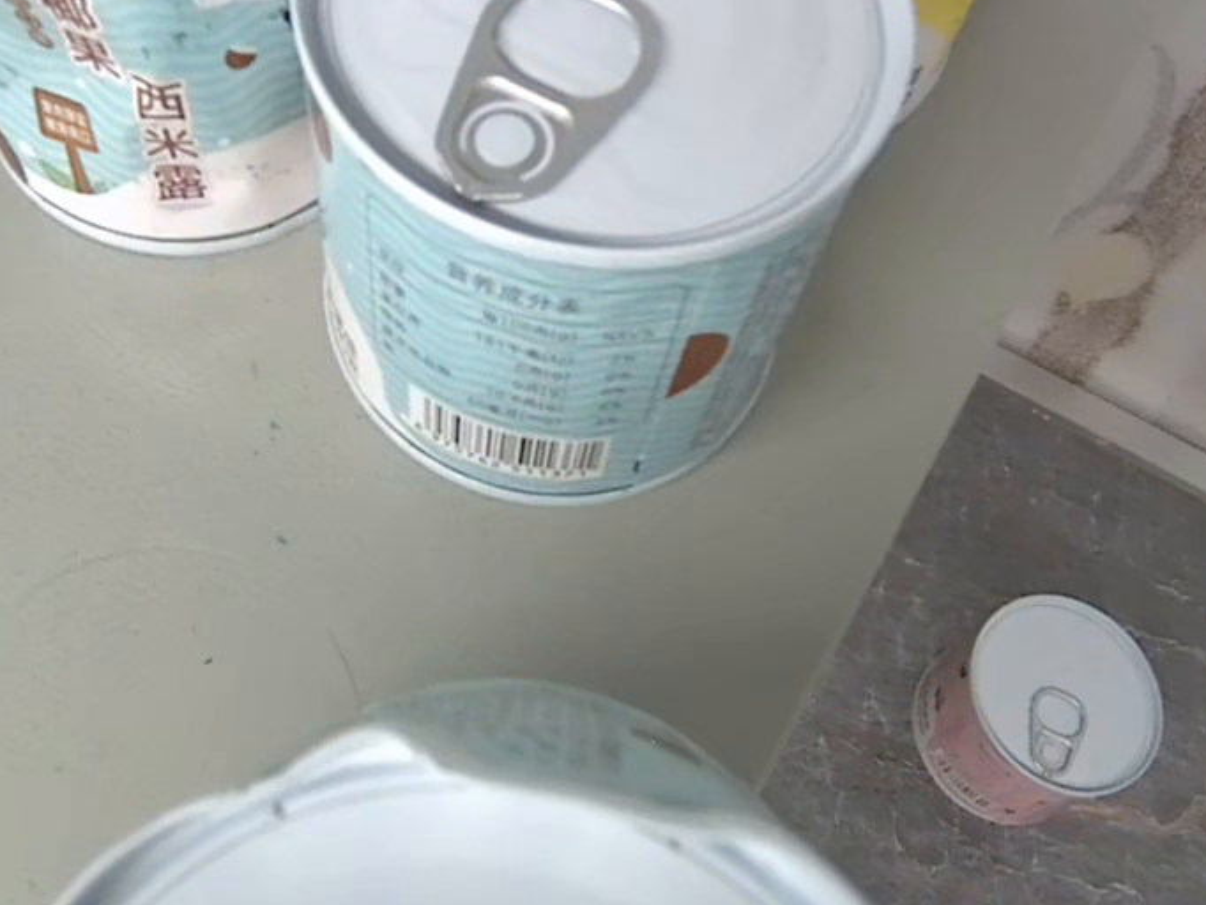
width of the pink can located at (x=1040, y=713) - 9.2 centimeters.
the pink can located at (x=1040, y=713) distance from lens - 47.3 centimeters.
